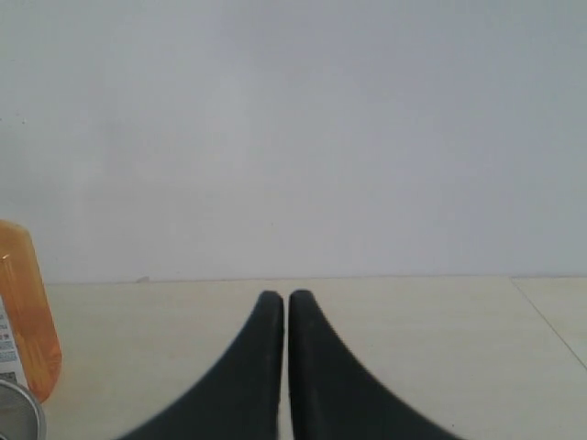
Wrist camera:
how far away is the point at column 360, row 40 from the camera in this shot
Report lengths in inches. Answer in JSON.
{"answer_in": 23.0}
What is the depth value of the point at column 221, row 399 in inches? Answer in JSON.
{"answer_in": 2.7}
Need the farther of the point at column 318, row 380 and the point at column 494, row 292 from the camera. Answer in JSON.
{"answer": "point at column 494, row 292"}
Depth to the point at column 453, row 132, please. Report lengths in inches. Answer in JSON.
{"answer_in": 25.0}
